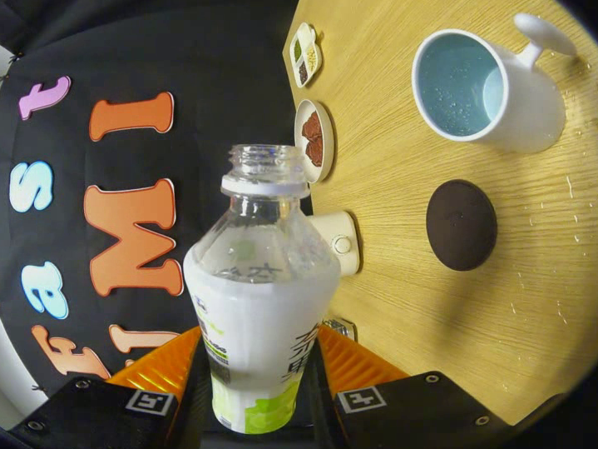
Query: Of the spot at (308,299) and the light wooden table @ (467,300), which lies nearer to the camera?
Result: spot at (308,299)
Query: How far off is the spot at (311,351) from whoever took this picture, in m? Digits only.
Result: 0.118
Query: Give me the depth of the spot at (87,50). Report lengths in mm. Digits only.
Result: 615
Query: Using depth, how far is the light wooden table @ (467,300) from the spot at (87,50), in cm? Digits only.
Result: 139.0
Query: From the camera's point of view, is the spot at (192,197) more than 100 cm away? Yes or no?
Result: no
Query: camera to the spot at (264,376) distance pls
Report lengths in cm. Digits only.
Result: 10.2
